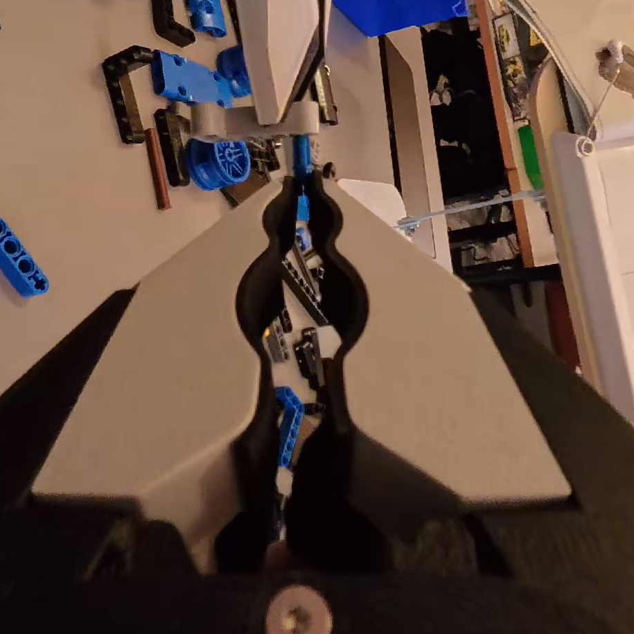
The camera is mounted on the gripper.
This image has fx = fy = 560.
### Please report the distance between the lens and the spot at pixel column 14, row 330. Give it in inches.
7.6

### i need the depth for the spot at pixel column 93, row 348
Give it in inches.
3.3

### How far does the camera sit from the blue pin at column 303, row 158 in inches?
5.5

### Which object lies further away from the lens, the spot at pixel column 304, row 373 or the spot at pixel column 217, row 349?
spot at pixel column 304, row 373

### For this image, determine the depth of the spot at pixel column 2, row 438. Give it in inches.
2.8

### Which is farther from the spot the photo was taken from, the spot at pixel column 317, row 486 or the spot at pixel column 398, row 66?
spot at pixel column 398, row 66

